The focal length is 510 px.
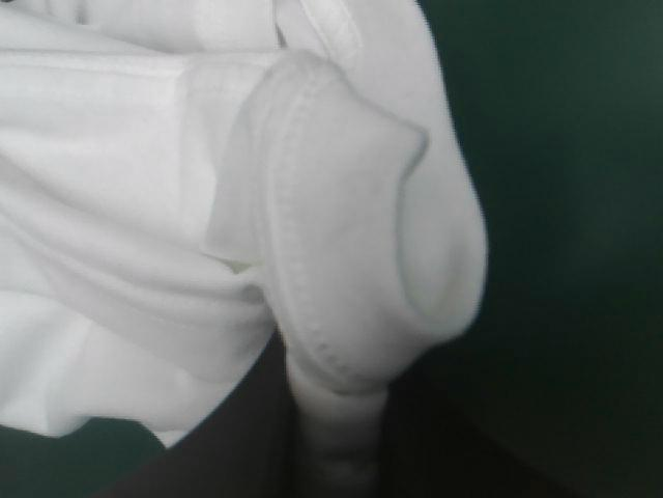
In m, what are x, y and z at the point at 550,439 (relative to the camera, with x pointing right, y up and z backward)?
(0.044, -0.043, -0.103)

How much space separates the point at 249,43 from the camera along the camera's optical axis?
0.125 meters

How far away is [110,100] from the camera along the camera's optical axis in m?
0.126

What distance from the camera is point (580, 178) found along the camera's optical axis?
0.309 ft

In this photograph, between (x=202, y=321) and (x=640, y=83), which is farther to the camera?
(x=202, y=321)

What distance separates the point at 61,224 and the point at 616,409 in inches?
5.17

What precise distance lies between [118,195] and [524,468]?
10.6cm

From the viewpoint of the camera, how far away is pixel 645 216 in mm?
89

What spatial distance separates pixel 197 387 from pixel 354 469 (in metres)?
0.062

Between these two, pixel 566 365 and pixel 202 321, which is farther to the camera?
pixel 202 321

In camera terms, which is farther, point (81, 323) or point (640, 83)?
point (81, 323)

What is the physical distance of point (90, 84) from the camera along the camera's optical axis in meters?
0.127

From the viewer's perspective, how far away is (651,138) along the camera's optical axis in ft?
0.286

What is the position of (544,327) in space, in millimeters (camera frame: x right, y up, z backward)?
(42, -20, -101)

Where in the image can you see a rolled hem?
(342, 312)

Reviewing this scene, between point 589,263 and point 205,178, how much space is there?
0.082m

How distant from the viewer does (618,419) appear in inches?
3.77

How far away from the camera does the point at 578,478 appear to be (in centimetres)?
10.1
